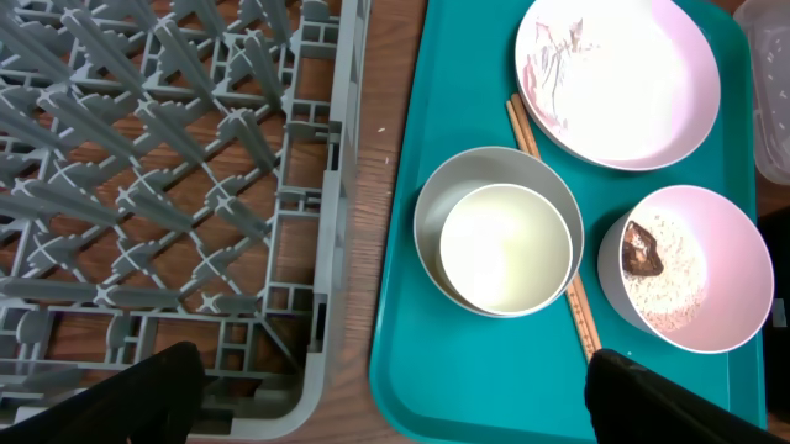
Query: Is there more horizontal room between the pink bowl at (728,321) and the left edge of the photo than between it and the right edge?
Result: Yes.
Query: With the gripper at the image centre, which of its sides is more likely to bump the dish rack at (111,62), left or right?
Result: Left.
